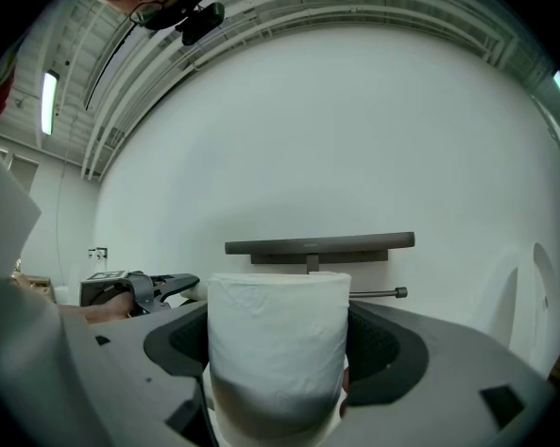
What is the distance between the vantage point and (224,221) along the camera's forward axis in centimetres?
35.2

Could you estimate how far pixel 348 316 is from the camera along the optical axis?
80 millimetres

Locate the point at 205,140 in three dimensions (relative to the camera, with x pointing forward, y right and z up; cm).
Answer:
(44.5, -26.9, 30.9)

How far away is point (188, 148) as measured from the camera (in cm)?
47.5

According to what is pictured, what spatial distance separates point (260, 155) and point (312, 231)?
23.8 centimetres

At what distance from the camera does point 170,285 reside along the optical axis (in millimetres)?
188

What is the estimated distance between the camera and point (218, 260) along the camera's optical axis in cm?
33.9

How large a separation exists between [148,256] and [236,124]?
0.622m

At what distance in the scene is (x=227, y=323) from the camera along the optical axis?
6.9cm

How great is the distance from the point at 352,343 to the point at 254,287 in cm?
8.0

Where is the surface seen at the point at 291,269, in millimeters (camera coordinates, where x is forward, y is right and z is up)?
(281, 23, -93)

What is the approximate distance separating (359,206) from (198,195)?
431 millimetres

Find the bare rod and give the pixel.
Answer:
(376, 294)

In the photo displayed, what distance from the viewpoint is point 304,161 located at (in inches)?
12.38

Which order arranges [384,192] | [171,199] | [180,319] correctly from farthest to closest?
1. [171,199]
2. [384,192]
3. [180,319]

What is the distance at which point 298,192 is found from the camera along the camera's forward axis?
12.05 inches

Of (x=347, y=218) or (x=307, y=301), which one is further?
(x=347, y=218)

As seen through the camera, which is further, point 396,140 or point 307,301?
point 396,140
